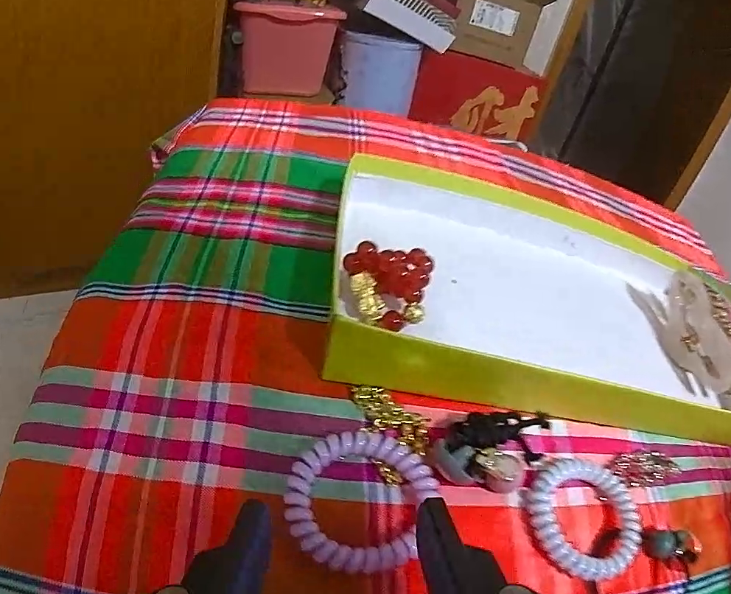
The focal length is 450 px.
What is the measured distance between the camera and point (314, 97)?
93.2 cm

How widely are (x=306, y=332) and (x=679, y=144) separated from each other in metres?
2.051

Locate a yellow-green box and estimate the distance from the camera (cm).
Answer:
(508, 369), 16.7 cm

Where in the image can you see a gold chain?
[390, 419]

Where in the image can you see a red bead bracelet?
(390, 279)

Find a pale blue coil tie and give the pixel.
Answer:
(581, 526)

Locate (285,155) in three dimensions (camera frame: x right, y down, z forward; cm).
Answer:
(-5.6, -10.5, 31.8)

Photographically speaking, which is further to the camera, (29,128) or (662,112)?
(662,112)

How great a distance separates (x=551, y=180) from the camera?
1.348 ft

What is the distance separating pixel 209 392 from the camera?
162 mm

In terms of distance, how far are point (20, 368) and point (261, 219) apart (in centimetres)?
72.2

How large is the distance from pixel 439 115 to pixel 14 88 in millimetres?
975

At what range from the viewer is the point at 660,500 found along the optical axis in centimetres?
17.0

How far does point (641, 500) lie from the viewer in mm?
168

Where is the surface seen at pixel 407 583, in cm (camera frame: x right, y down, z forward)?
(1.5, 9.2, 12.5)

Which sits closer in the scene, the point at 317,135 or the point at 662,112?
the point at 317,135

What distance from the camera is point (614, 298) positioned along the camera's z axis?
281 millimetres

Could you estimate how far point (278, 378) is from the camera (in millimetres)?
174

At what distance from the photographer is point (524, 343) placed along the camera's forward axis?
0.221 metres

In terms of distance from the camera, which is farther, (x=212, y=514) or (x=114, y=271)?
(x=114, y=271)

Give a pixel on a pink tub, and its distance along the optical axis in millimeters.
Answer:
(287, 54), 826 millimeters

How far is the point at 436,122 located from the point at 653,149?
1.257 m

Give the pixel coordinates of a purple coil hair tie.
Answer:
[357, 500]
